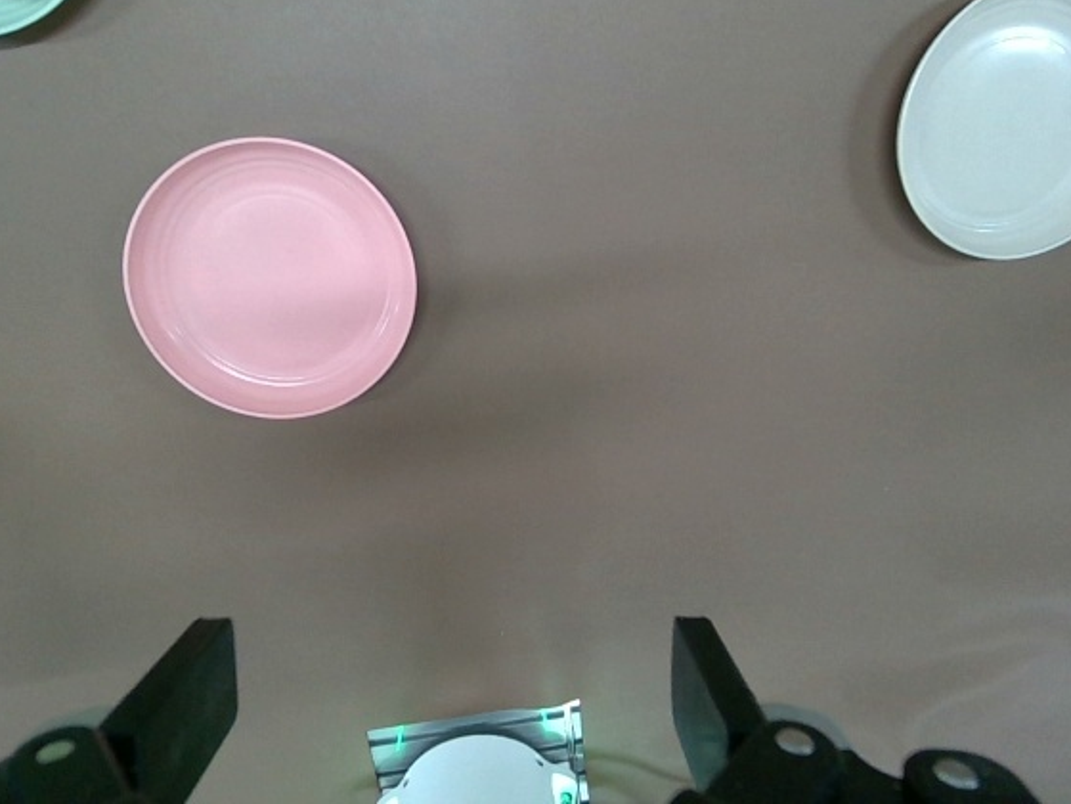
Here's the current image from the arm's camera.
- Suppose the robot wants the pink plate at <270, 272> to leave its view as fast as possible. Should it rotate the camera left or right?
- right
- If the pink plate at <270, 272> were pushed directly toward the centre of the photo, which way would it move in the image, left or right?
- right
